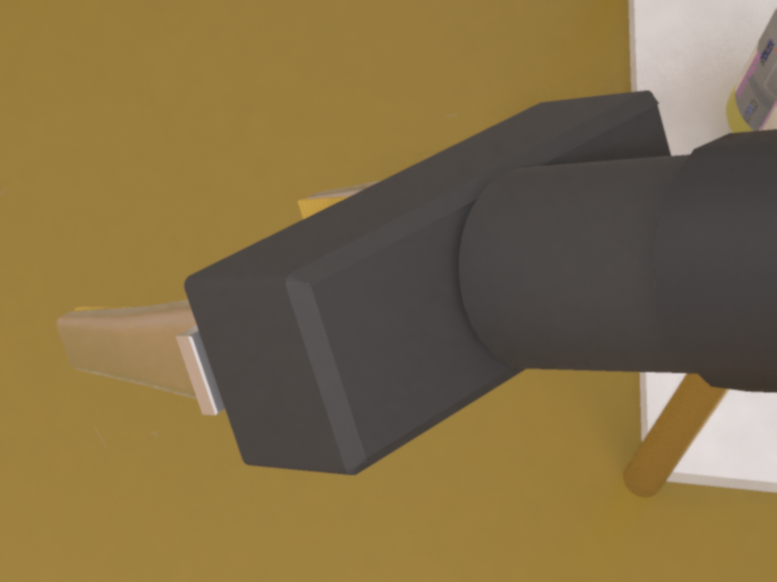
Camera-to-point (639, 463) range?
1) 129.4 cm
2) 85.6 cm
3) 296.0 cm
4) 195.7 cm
2) 85.6 cm

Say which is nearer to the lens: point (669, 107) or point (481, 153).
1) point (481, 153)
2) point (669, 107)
1) point (481, 153)

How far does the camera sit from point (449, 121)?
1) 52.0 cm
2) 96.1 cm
2) 96.1 cm

